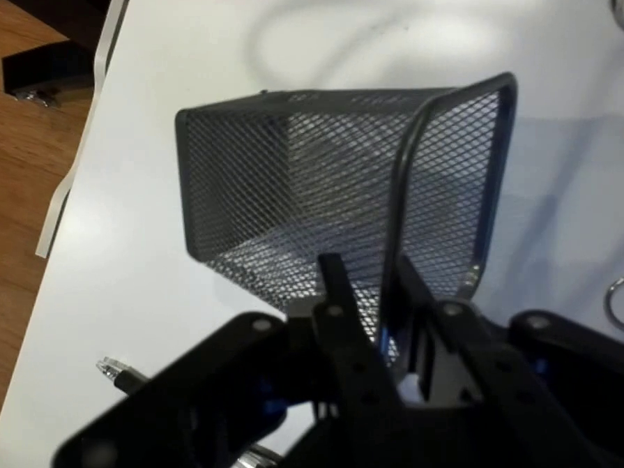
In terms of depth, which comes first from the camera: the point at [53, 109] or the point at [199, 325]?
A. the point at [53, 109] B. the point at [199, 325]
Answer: B. the point at [199, 325]
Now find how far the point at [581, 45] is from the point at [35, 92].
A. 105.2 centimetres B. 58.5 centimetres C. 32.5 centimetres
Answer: A. 105.2 centimetres
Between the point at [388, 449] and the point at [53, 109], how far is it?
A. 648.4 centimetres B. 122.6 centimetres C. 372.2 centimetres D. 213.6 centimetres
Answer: B. 122.6 centimetres
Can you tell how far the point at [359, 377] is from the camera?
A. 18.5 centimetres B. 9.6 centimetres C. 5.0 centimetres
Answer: B. 9.6 centimetres
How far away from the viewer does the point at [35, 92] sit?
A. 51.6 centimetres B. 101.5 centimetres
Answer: B. 101.5 centimetres
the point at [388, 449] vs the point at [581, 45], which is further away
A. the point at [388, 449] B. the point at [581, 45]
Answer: B. the point at [581, 45]
